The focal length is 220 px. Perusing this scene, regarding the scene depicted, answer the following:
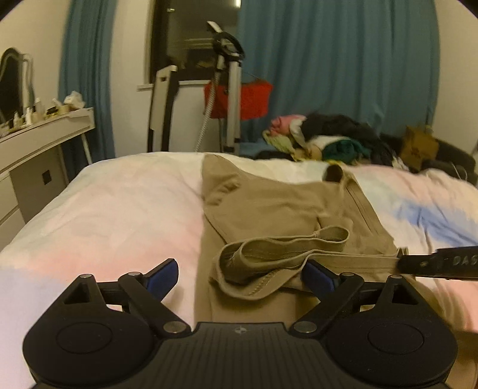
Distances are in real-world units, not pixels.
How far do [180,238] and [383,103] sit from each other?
195.8 cm

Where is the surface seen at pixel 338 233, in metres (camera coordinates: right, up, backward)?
(0.085, -0.024, -0.186)

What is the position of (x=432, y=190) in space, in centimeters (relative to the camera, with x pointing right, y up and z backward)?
(57.5, 5.0, -49.0)

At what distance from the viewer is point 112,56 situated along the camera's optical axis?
4.697 feet

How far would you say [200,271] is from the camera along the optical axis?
0.224 metres

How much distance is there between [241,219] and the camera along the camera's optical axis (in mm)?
260

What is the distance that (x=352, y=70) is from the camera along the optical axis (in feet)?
4.603

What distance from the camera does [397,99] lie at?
57.93 inches

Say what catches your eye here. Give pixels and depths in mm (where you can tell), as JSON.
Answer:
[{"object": "leg hem", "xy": [268, 260]}, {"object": "red garment", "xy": [255, 99], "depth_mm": 1106}, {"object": "white dresser", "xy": [38, 140]}]

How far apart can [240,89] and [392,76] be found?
1479 mm

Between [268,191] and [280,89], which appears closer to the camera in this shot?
[268,191]

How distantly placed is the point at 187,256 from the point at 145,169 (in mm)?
254

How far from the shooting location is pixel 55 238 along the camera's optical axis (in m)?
0.225

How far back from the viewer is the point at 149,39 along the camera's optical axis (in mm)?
1409

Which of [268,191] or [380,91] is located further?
[380,91]

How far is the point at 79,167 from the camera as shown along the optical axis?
1609 millimetres

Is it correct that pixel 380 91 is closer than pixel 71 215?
No

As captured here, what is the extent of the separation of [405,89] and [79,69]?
2.965 meters
